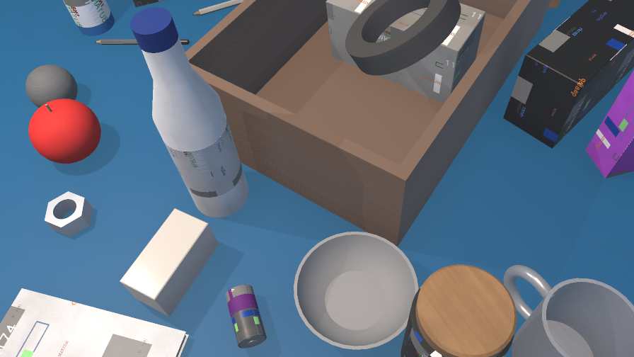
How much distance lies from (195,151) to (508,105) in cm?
34.8

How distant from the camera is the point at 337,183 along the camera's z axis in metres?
0.481

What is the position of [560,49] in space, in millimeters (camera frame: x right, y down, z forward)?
(243, -128, 512)

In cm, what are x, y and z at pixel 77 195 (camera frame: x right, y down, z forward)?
(-25.4, 1.8, 54.5)

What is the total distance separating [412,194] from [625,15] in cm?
30.7

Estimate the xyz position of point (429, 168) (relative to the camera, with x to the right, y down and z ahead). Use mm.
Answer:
(102, -9, 469)

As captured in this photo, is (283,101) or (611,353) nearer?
(611,353)

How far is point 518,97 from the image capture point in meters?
0.554

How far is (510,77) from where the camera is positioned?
2.058 ft

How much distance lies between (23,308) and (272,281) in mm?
237

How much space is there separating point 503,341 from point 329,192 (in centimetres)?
22.7

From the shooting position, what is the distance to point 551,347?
0.364 metres

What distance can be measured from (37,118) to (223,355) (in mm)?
323

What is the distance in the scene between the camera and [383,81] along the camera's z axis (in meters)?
0.634

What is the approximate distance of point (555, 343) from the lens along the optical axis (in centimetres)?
36.1

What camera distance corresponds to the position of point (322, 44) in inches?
26.72

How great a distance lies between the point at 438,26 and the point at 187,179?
0.890 ft

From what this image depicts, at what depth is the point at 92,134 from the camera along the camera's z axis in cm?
56.9

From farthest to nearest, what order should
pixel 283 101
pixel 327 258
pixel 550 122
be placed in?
1. pixel 283 101
2. pixel 550 122
3. pixel 327 258

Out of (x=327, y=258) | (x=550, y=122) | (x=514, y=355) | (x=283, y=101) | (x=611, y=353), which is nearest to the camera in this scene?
(x=611, y=353)

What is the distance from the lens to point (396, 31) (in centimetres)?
55.9

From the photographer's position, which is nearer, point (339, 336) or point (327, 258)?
point (339, 336)

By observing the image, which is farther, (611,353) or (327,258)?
(327,258)
